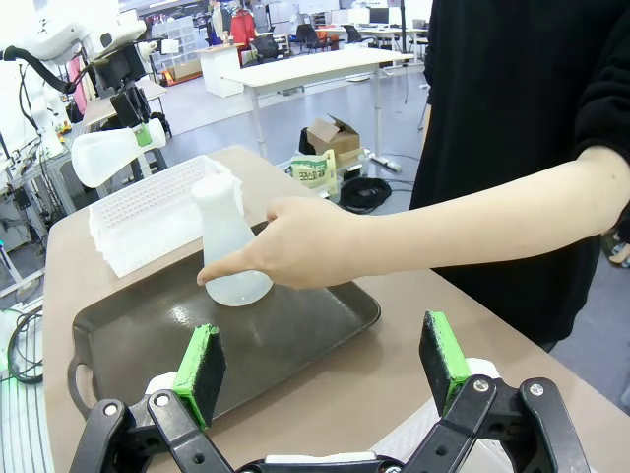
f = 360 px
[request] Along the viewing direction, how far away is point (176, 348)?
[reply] The z-distance from the camera to point (176, 348) is 0.435 m.
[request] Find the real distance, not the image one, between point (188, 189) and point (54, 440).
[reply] The segment joining point (188, 189) and point (54, 440) has a length of 0.585 m.
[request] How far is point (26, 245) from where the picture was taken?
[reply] Point (26, 245) is at a depth of 2.393 m.
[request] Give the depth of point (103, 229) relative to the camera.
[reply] By my estimate, point (103, 229) is 0.663 m from the camera.
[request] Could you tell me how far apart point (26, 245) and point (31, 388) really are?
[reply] From point (26, 245) to point (31, 388) it is 2.710 m.
